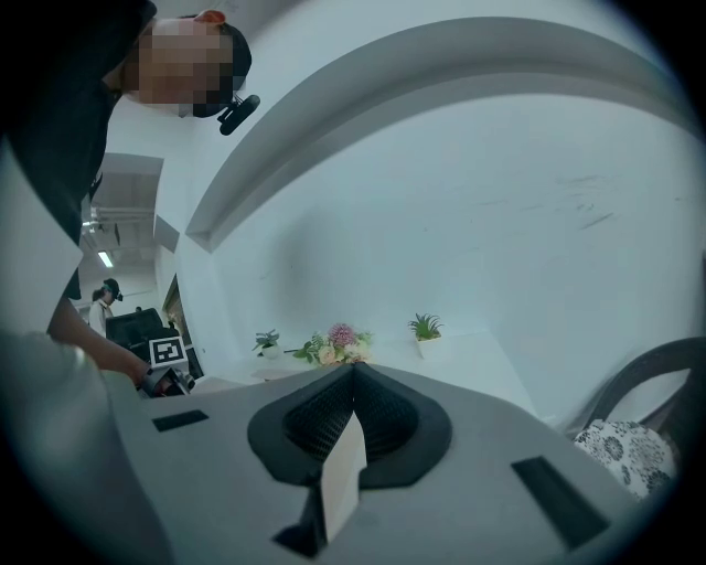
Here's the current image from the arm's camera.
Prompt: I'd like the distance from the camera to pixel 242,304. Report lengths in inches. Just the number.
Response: 29.9

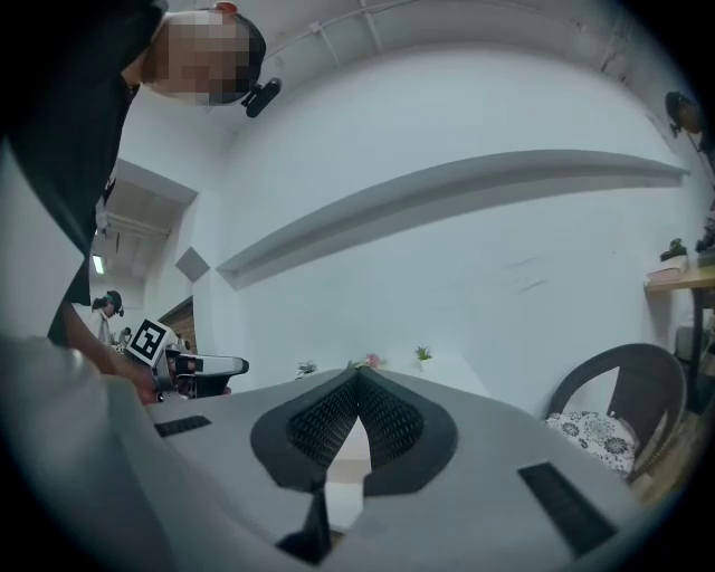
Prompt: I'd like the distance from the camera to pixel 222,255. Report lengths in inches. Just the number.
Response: 36.8

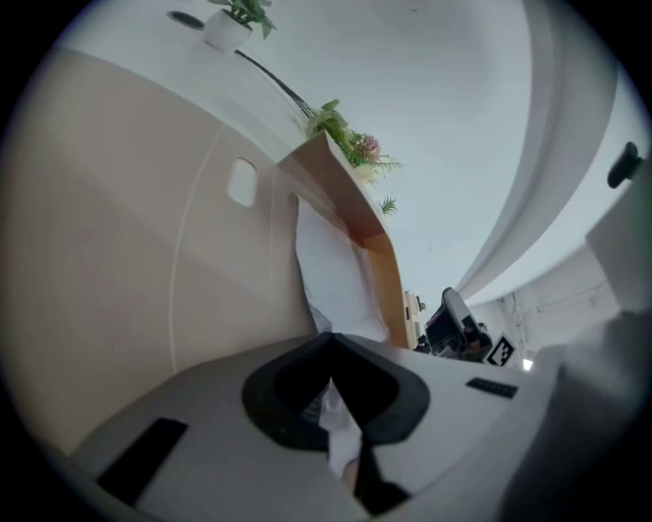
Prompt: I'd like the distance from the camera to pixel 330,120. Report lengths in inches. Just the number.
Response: 7.5

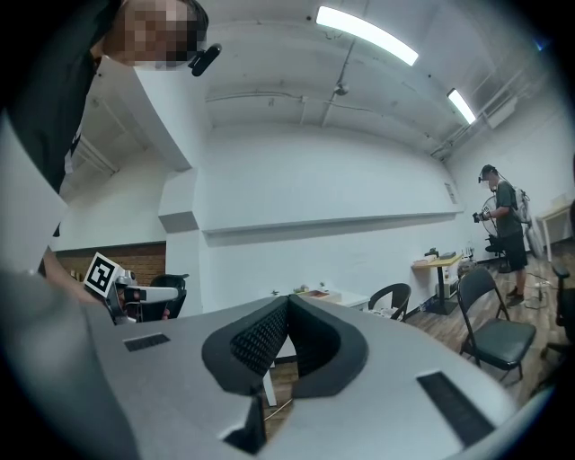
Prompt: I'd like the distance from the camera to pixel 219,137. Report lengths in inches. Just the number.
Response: 61.7

